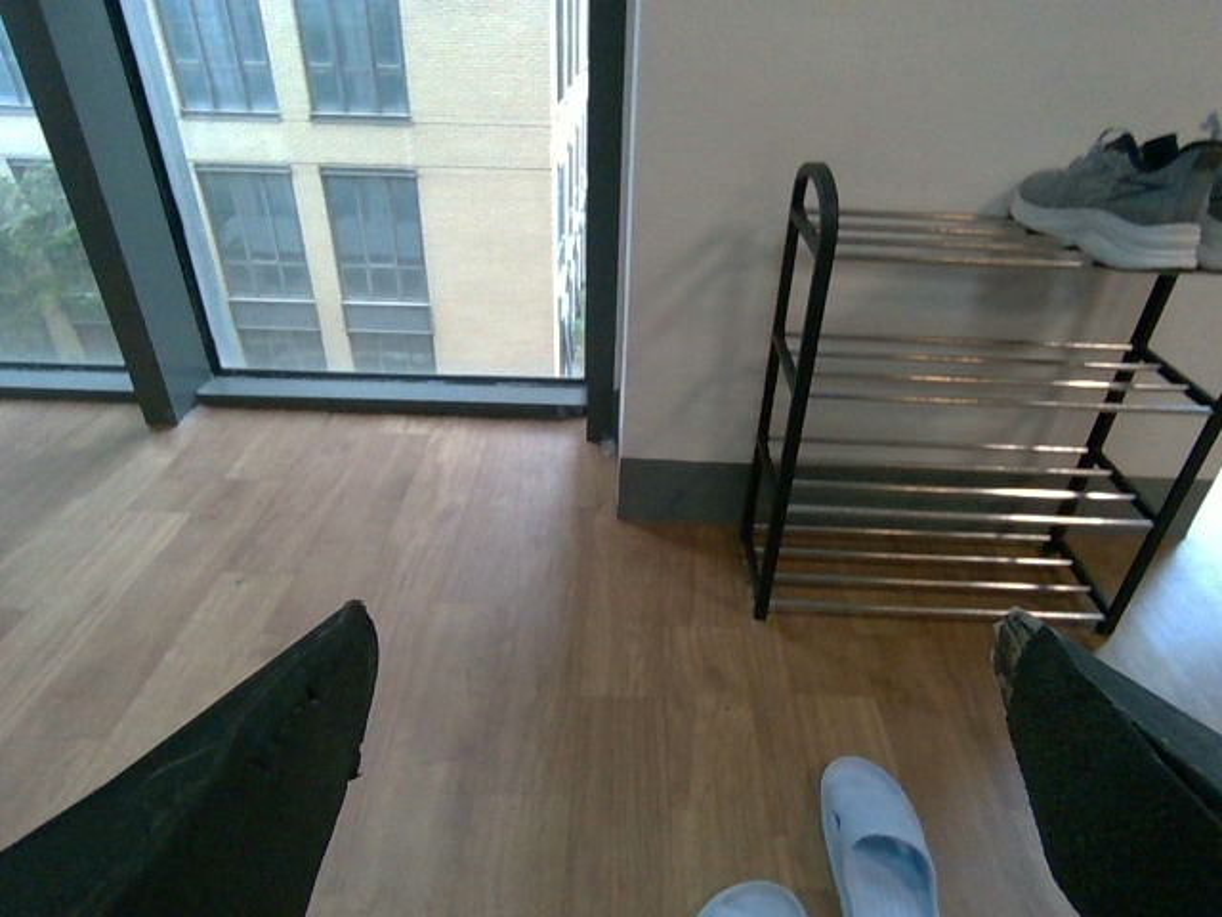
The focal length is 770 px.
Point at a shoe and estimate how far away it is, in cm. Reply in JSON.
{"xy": [1127, 201], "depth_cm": 64.6}
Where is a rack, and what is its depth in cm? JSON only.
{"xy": [995, 545], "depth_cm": 109.5}
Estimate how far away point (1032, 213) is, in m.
0.764
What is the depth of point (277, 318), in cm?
162.1
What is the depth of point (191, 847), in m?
0.063
